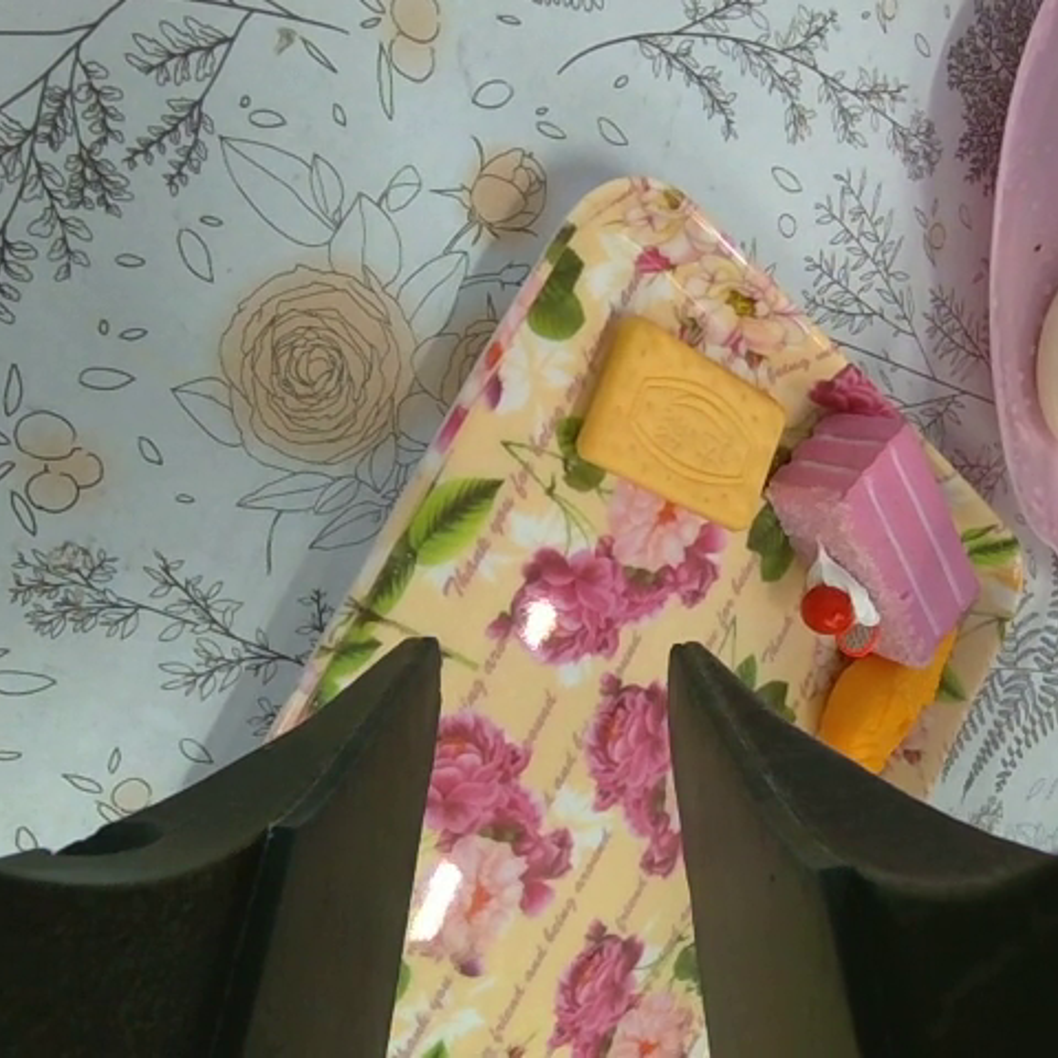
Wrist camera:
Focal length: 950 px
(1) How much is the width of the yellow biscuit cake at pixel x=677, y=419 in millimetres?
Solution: 35 millimeters
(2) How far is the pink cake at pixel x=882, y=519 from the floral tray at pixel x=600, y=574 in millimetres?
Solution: 75 millimeters
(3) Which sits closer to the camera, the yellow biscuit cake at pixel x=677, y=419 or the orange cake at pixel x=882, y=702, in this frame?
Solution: The yellow biscuit cake
